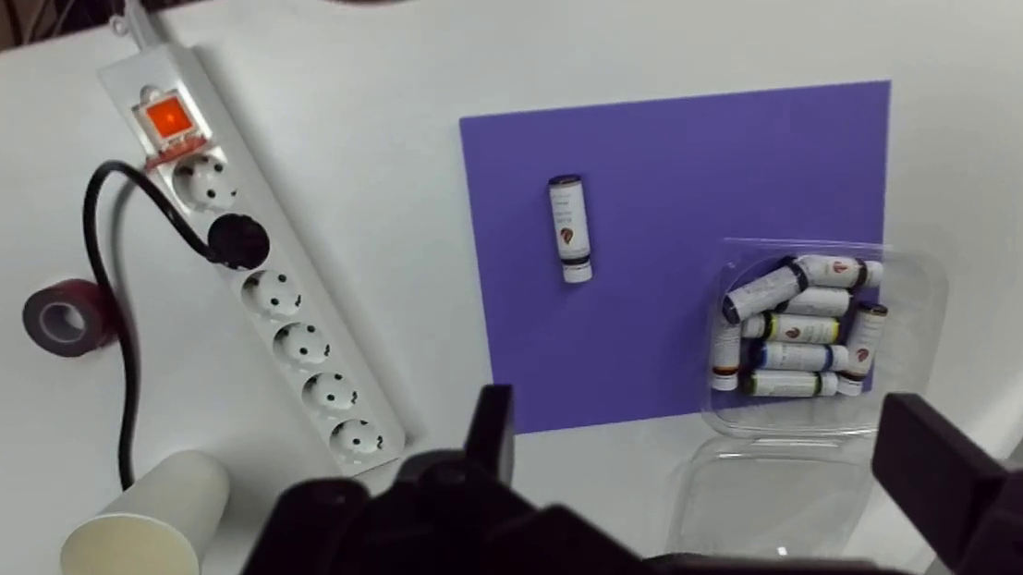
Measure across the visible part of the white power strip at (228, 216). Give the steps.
Physical size ≈ 32.2 cm
Opposite edges: (138, 55), (369, 468)
Size in the image = √((369 - 138)² + (468 - 55)²) = 473 px
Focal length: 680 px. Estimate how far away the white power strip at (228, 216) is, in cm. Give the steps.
Depth = focal length × physical size / size in the image = 680 × 32.2 / 473 = 46.3 cm
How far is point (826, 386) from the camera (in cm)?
56.0
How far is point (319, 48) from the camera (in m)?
0.459
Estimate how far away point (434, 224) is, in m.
0.507
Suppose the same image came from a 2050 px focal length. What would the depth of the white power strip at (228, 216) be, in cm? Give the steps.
Depth = focal length × physical size / size in the image = 2050 × 32.2 / 473 = 139.6 cm
